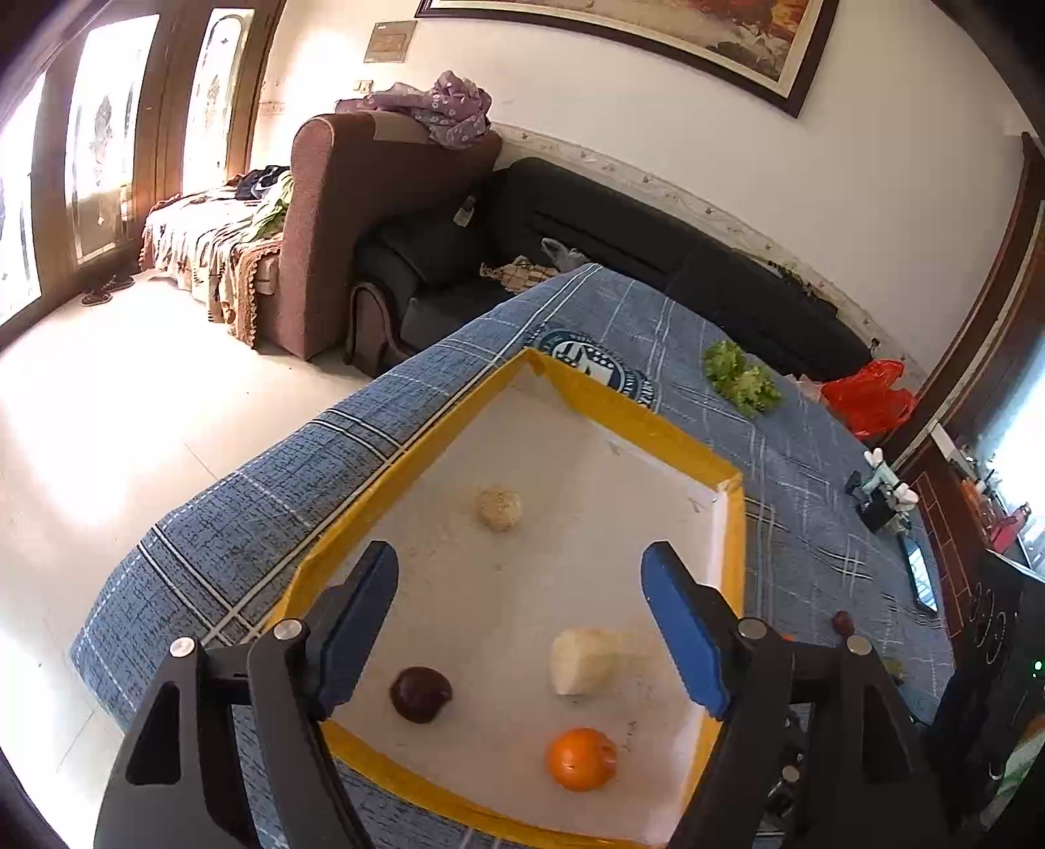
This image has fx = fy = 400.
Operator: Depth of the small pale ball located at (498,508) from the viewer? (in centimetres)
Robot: Approx. 24 centimetres.
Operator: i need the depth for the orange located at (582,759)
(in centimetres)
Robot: Approx. 14 centimetres.
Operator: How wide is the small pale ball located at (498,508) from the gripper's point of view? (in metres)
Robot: Approx. 0.03 metres.
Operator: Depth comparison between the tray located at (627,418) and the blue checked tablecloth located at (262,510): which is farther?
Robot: The tray.
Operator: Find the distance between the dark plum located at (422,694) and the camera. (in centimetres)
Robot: Approx. 15 centimetres.
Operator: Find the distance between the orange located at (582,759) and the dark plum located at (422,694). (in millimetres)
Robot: Approx. 78 millimetres.
